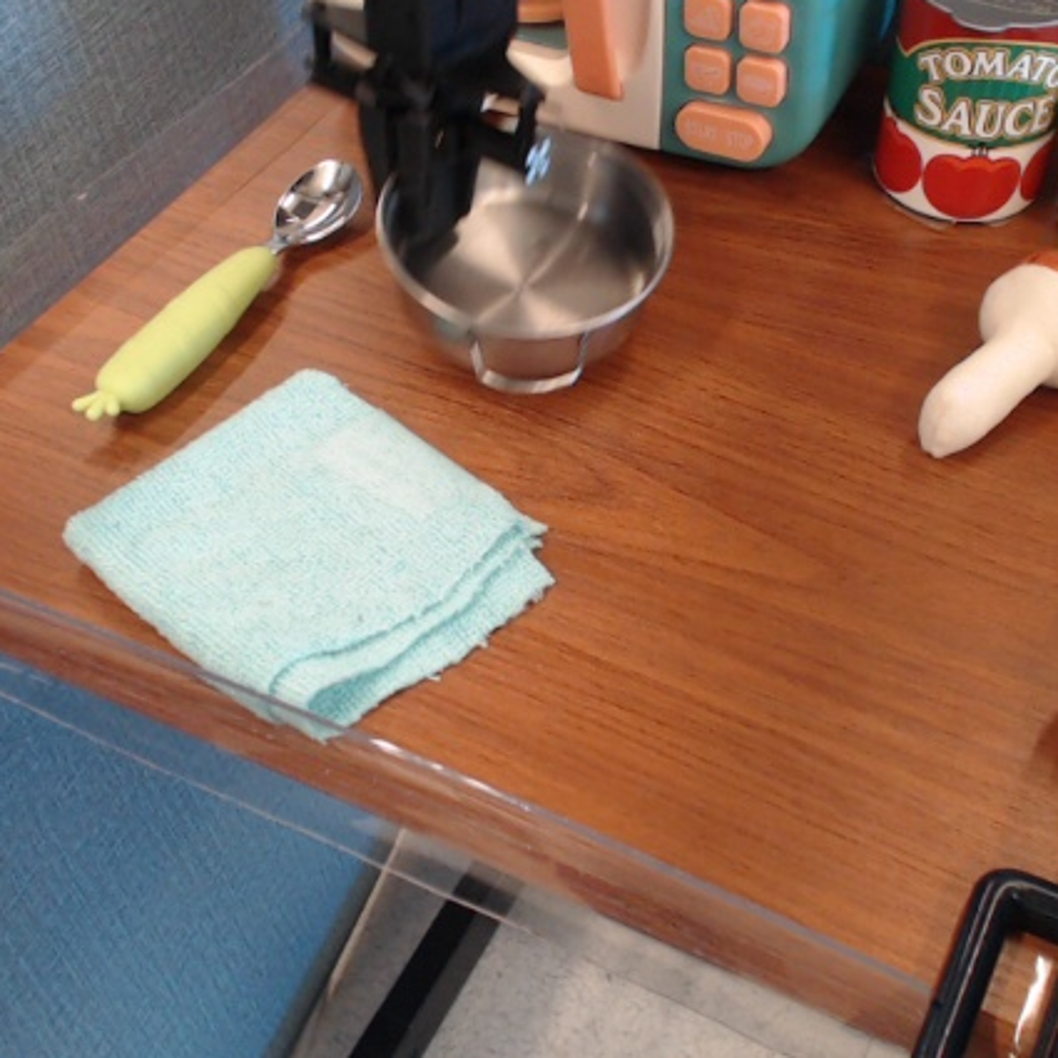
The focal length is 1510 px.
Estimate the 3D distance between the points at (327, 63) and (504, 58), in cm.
7.3
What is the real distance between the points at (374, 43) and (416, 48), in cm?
2.0
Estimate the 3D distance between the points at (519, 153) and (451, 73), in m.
0.033
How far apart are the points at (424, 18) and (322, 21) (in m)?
0.056
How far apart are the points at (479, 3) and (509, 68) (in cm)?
2.4
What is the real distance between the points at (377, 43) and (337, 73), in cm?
3.5
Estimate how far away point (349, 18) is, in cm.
51.1
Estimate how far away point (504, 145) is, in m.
0.486
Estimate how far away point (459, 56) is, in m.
0.490
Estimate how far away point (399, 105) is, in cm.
50.8
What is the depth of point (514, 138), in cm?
48.7
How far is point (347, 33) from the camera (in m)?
0.502
